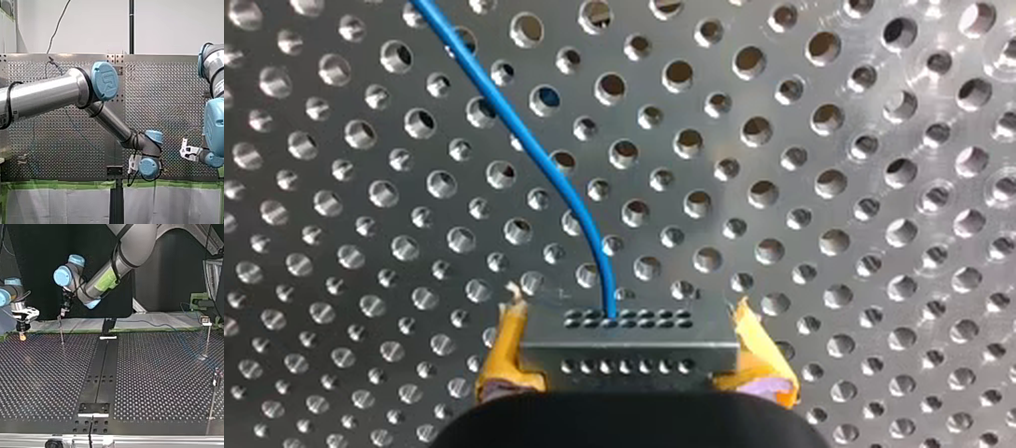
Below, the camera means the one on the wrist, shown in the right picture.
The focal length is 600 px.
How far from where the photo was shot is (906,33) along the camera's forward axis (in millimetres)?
167

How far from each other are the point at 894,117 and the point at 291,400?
24.2cm

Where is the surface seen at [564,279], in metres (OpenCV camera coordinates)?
(-0.019, 0.019, 0.208)

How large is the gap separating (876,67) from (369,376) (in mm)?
206

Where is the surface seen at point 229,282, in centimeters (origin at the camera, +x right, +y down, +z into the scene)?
(-14.1, 2.1, 21.8)

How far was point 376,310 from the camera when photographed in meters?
0.220

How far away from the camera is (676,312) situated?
130 mm

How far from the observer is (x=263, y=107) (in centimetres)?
19.0

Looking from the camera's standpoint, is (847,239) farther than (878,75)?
Yes

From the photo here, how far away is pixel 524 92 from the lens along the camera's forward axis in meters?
0.181

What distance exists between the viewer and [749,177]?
18.7cm

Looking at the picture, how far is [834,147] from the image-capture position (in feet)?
0.595

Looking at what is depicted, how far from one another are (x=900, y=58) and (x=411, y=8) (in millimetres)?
138

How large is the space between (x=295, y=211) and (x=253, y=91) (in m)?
0.040

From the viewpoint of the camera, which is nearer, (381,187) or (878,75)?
(878,75)

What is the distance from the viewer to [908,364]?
21.1cm

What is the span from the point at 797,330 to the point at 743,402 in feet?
0.430

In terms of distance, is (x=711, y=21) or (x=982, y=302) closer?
(x=711, y=21)

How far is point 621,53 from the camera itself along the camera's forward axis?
175mm

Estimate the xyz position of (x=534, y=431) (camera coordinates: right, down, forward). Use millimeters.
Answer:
(-12, 28, 82)

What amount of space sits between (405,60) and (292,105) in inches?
1.49
